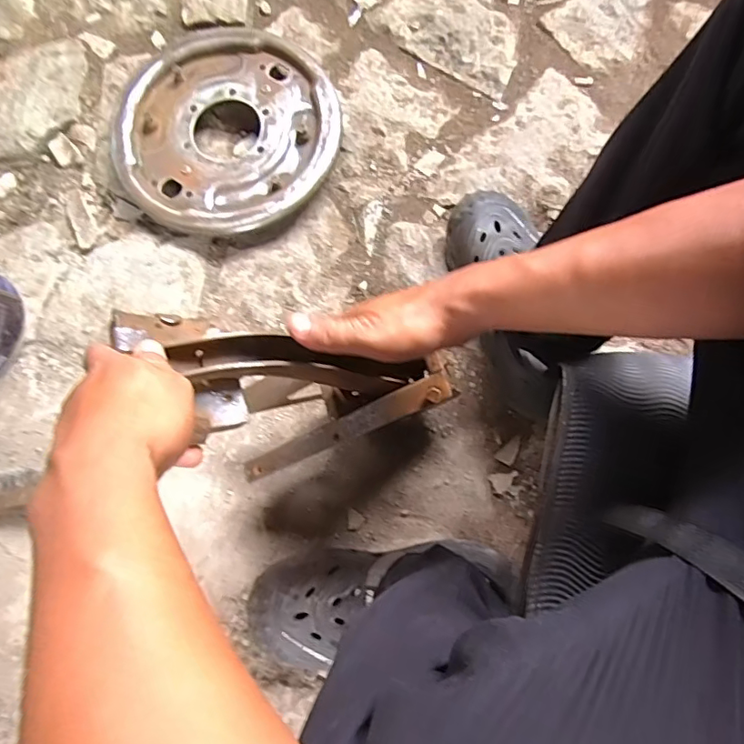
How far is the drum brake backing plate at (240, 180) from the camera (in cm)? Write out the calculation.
Edge pixels: (111, 128), (342, 128)
Physical size ≈ 31.0 cm
Apparent size = 342 - 111 = 231 px
Focal length ≈ 530 px
Depth = focal length × physical size / apparent size = 530 × 31.0 / 231 = 71.1 cm
